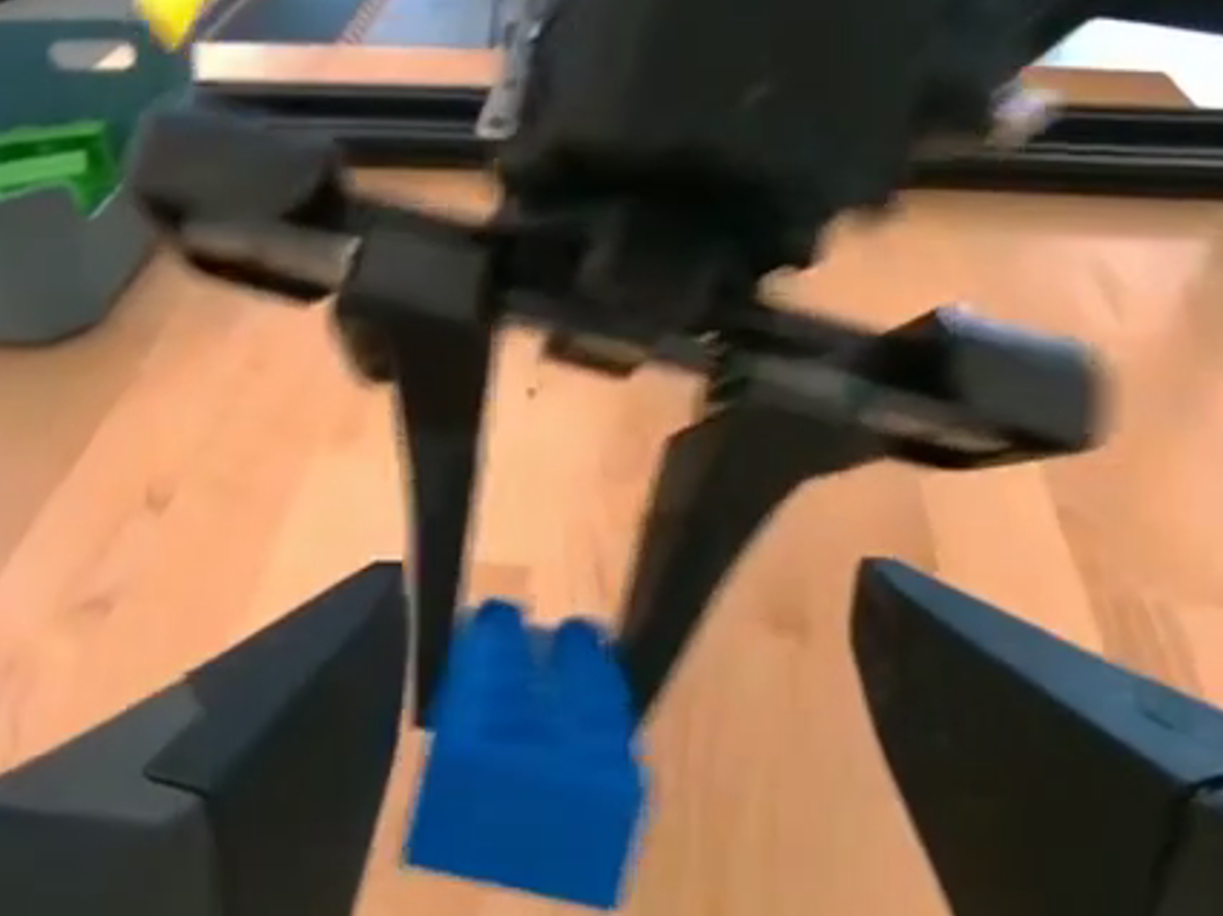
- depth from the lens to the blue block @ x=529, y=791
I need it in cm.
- about 12.8 centimeters
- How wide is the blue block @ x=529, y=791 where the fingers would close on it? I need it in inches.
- about 1.2 inches
